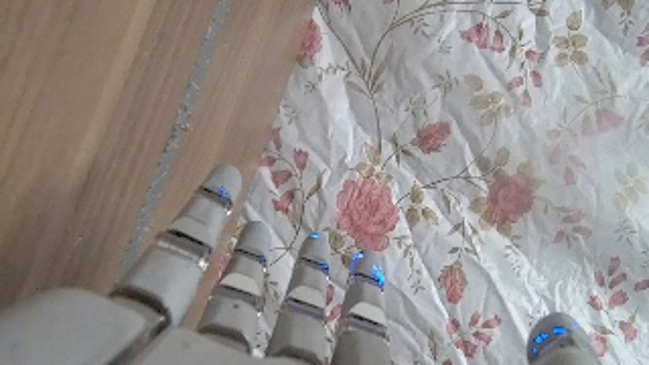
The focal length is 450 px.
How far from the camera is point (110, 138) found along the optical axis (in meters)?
0.215

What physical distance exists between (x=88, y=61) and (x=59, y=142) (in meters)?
0.030

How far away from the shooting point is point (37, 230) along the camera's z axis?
0.594 feet

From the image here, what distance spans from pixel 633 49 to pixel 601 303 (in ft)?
0.955

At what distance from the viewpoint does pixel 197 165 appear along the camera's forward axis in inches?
13.37

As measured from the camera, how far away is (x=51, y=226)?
0.189 meters

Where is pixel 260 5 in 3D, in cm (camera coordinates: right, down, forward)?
(-4.8, -12.2, 37.0)

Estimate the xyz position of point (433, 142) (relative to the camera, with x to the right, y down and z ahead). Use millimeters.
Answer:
(134, -42, 563)

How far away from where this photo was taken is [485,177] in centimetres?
55.5

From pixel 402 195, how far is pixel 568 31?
0.276 meters

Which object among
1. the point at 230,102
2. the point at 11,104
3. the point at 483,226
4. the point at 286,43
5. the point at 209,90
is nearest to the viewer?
the point at 11,104

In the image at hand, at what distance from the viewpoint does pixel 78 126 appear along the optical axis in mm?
189

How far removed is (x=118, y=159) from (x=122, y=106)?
2.5 centimetres

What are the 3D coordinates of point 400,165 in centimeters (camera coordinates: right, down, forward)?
(9.5, -1.7, 56.5)

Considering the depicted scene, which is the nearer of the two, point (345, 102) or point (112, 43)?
point (112, 43)

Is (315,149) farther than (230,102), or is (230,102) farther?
(315,149)

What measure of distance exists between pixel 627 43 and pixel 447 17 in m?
0.225

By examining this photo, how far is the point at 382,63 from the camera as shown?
57.6 centimetres

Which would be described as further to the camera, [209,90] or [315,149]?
[315,149]

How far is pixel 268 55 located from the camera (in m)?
0.437

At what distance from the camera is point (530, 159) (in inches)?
21.70

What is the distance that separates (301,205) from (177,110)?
28.2cm

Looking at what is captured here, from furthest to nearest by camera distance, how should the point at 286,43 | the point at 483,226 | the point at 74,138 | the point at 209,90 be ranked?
the point at 483,226, the point at 286,43, the point at 209,90, the point at 74,138
